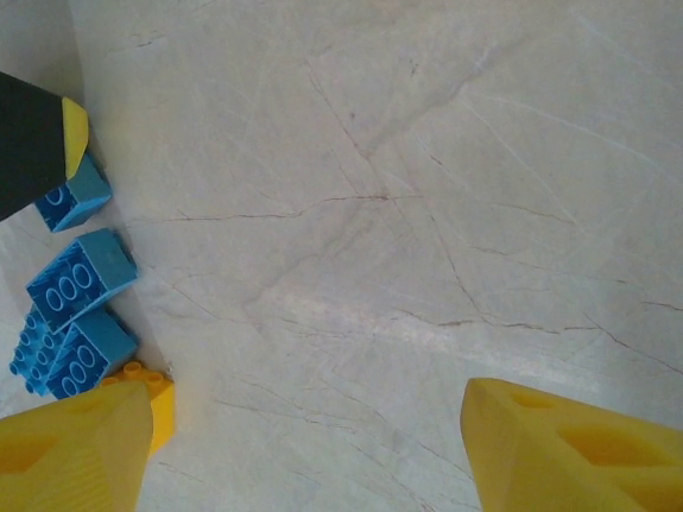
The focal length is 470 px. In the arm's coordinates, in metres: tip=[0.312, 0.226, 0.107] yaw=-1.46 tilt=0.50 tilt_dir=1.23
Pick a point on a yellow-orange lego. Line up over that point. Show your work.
Yellow-orange lego: at (162, 387)
Where the gripper would land: (415, 266)
Error right in the picture ≈ -0.131 m
Error up in the picture ≈ -0.086 m
Picture right, in the arm's axes = (cos(yaw), sin(yaw)) = (cos(-1.46), sin(-1.46)) = (0.111, -0.994)
Picture up, in the arm's axes = (-sin(yaw), cos(yaw)) = (0.994, 0.111)
Move = error right * picture right + error up * picture up = -0.131 * (0.111, -0.994) + (-0.086) * (0.994, 0.111) = (-0.100, 0.121) m
Goal = tip + move = (0.312, 0.226) + (-0.100, 0.121) = (0.212, 0.347) m
Length of the move = sqrt((-0.100)^2 + 0.121^2) = 0.157 m
Lined up before moving (within 0.02 m)? 0.157 >= 0.02, so no
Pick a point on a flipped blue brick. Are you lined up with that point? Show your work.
Flipped blue brick: at (93, 269)
Where the gripper would land: (415, 266)
Error right in the picture ≈ -0.155 m
Error up in the picture ≈ -0.018 m
Picture right, in the arm's axes = (cos(yaw), sin(yaw)) = (cos(-1.46), sin(-1.46)) = (0.111, -0.994)
Picture up, in the arm's axes = (-sin(yaw), cos(yaw)) = (0.994, 0.111)
Move = error right * picture right + error up * picture up = -0.155 * (0.111, -0.994) + (-0.018) * (0.994, 0.111) = (-0.035, 0.152) m
Goal = tip + move = (0.312, 0.226) + (-0.035, 0.152) = (0.277, 0.378) m
Length of the move = sqrt((-0.035)^2 + 0.152^2) = 0.156 m
Lined up (within 0.02 m)? 0.156 >= 0.02, so no
